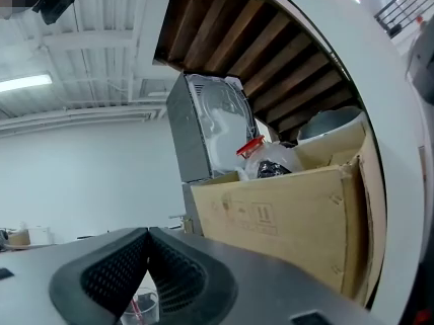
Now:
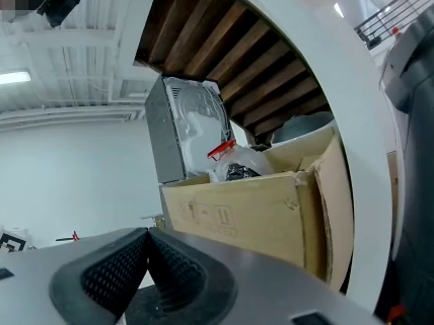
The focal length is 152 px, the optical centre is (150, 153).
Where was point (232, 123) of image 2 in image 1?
[256, 119]
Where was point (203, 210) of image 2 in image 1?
[240, 208]
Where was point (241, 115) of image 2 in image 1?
[264, 112]
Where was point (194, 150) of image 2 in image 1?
[219, 148]
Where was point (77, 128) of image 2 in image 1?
[98, 128]
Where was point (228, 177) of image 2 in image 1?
[259, 175]
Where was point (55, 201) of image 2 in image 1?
[77, 200]
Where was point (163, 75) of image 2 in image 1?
[185, 72]
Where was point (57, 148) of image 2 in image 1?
[78, 148]
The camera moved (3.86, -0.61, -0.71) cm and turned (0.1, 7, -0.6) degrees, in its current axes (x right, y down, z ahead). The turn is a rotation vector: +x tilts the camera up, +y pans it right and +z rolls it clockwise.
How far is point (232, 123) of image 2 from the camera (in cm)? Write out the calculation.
Same point in image 1: (256, 119)
Lens distortion: too large to triangulate
Depth ≈ 218.7 cm
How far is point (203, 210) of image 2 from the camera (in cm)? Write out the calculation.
Same point in image 1: (240, 208)
Lens distortion: too large to triangulate
Depth ≈ 34.4 cm
